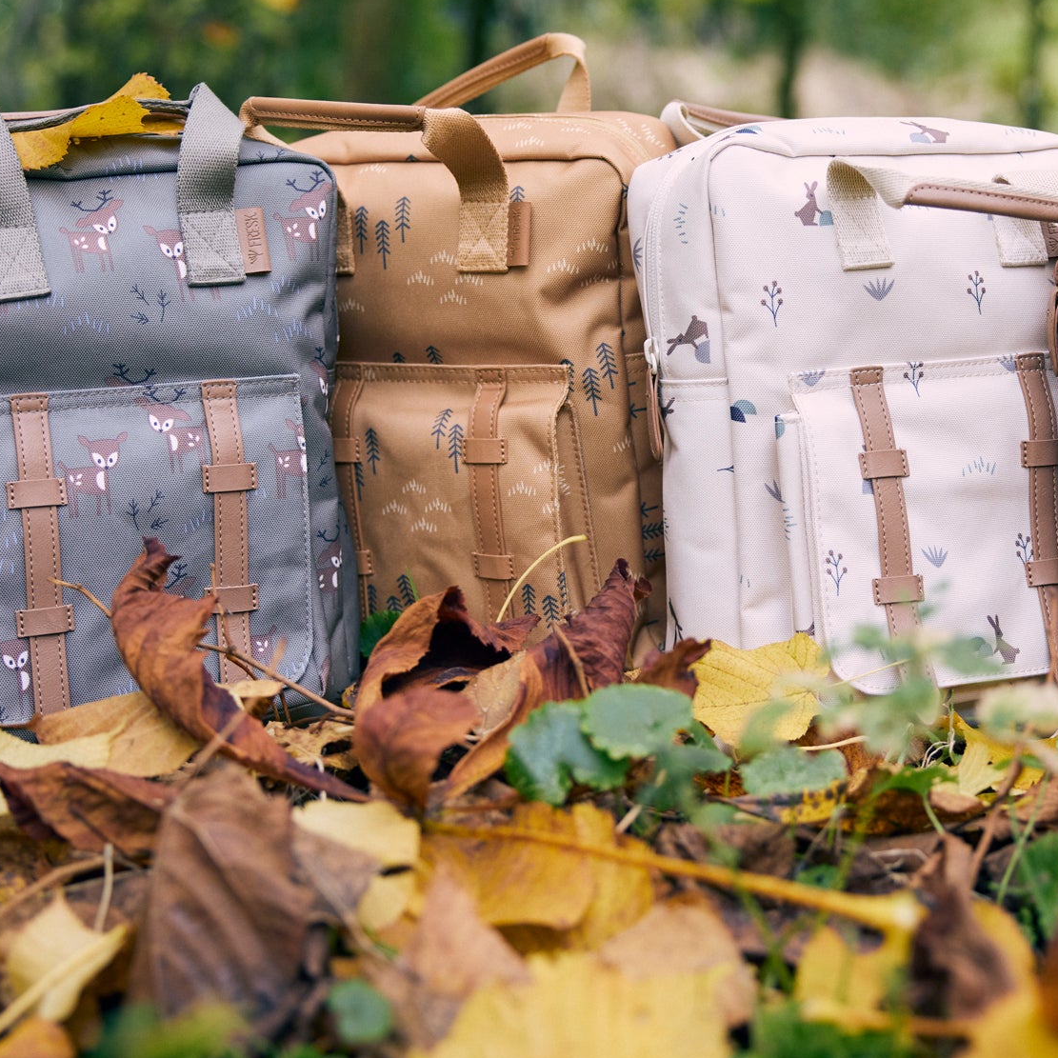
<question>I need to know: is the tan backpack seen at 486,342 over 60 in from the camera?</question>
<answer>No</answer>
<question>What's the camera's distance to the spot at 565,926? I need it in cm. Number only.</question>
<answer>52.1</answer>
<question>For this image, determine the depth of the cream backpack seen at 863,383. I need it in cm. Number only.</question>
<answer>77.3</answer>
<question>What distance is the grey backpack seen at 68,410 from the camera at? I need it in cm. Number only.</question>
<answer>72.7</answer>
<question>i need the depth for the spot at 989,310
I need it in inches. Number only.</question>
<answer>31.0</answer>
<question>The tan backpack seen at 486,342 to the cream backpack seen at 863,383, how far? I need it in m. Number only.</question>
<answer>0.199</answer>
